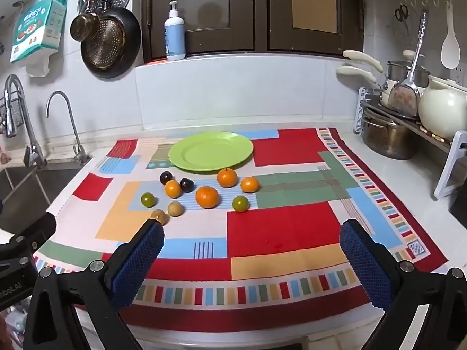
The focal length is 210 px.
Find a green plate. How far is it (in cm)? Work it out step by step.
Location: (211, 151)
Endpoints: (168, 154), (253, 148)
Span in the image = √((253 − 168)² + (154 − 148)²) = 85 px
Physical span ≈ 21.7 cm
Distance = focal length × physical span ÷ span in the image = 210 × 21.7 ÷ 85 = 53.6 cm
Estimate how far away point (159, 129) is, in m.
0.617
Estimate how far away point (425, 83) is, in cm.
41.2
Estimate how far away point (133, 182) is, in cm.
43.2
